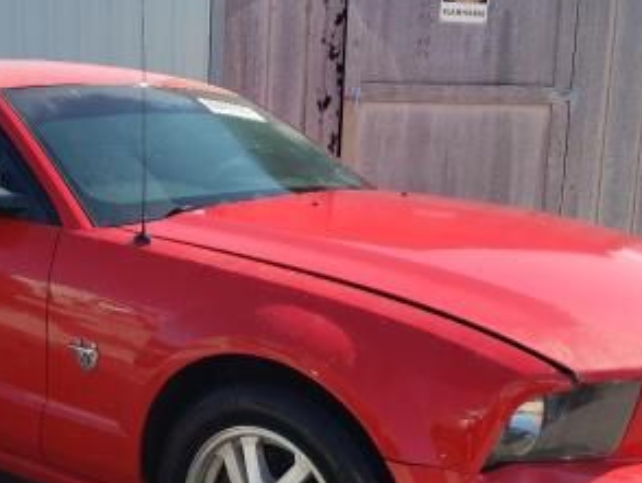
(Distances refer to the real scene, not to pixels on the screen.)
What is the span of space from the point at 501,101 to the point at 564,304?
4.40m

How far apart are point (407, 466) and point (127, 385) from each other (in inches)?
34.9

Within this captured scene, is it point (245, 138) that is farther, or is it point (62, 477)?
point (245, 138)

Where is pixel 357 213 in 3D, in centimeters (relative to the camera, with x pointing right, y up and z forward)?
(11, 9, 365)

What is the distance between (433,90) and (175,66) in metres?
4.89

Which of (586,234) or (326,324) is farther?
(586,234)

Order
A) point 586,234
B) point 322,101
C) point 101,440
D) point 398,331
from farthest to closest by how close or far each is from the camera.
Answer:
point 322,101, point 586,234, point 101,440, point 398,331

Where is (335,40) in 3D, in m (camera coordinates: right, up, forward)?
(0.08, 1.22, 6.93)

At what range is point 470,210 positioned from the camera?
3.94 metres

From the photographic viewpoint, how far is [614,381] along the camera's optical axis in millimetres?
2588

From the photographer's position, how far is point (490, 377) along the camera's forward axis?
8.27 feet

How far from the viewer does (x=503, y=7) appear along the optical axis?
6.98 metres

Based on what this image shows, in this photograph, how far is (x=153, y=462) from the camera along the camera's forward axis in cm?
312

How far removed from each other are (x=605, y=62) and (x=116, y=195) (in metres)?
4.50

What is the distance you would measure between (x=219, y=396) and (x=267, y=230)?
1.87 ft

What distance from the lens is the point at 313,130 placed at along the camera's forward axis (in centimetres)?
704

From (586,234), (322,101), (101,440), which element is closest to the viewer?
(101,440)

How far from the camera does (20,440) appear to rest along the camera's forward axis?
3.33 m

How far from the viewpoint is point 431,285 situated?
9.28ft

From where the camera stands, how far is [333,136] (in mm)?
7045

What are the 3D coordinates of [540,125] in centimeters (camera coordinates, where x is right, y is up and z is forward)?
(135, 71, 714)

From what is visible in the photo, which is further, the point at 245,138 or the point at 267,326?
the point at 245,138

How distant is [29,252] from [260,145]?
1.18 metres
